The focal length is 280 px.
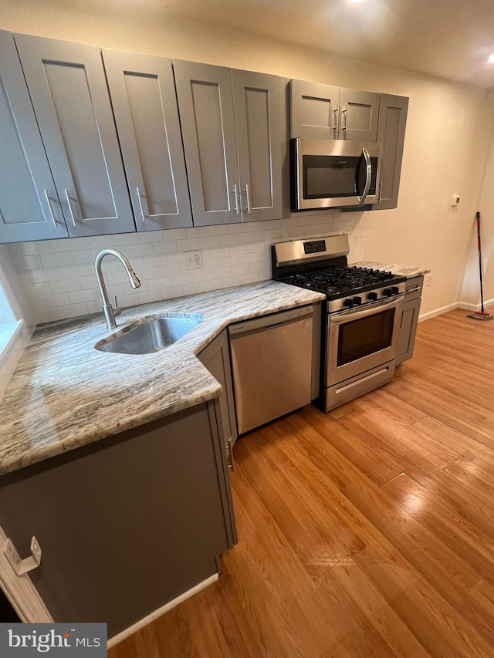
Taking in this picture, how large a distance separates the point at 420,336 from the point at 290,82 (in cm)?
293

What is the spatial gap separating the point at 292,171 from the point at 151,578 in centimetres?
231

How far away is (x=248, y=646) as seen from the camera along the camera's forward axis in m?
1.05

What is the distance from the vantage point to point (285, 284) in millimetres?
2227

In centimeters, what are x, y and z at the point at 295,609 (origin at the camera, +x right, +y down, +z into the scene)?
(20, 115, 114)

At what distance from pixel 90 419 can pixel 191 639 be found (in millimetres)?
989

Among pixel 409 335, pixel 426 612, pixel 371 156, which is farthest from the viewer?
pixel 409 335

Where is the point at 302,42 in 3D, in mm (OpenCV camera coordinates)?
(401, -2051, 2002)

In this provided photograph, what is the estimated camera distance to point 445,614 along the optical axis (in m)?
1.09

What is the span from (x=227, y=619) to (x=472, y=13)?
361 cm

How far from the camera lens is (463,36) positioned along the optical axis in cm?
207

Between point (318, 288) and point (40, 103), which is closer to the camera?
point (40, 103)

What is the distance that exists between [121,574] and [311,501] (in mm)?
988

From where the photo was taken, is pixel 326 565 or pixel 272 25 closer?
pixel 326 565

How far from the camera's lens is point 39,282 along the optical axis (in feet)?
5.45

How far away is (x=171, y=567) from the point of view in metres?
1.11

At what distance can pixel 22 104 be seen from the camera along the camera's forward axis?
1195 mm

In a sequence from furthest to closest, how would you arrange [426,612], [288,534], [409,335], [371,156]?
[409,335] > [371,156] > [288,534] > [426,612]

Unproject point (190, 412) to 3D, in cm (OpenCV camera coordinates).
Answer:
(-20, 29, 96)

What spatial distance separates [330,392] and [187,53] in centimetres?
244

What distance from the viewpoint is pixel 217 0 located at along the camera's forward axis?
152cm

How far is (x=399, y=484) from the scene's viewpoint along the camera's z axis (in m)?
1.62
